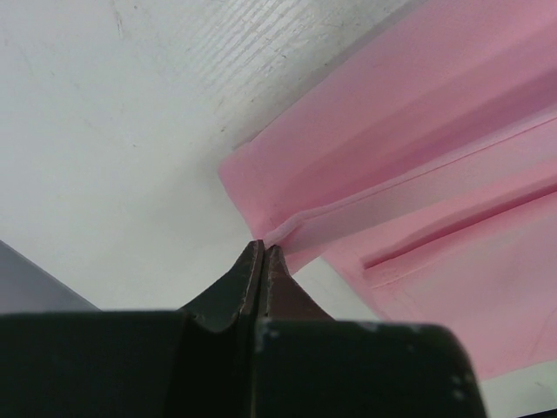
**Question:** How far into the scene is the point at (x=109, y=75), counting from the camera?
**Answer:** 0.167 meters

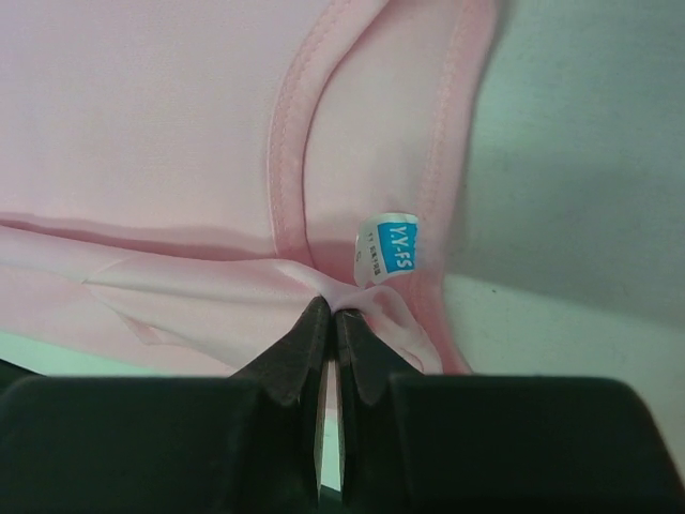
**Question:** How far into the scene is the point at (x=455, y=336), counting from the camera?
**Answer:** 0.179 meters

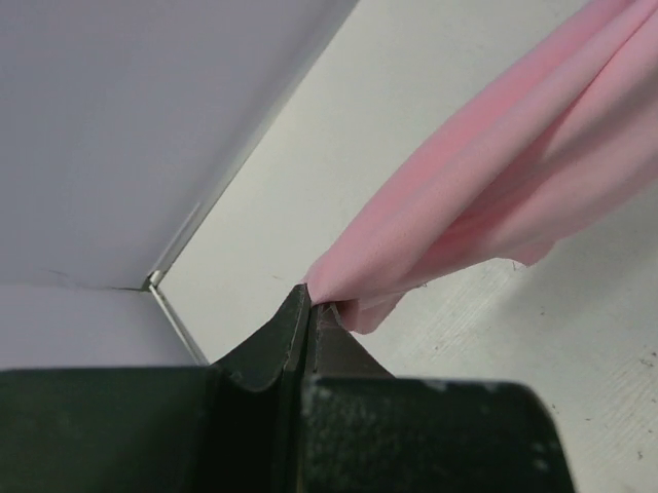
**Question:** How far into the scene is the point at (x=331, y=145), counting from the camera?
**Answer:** 0.605 meters

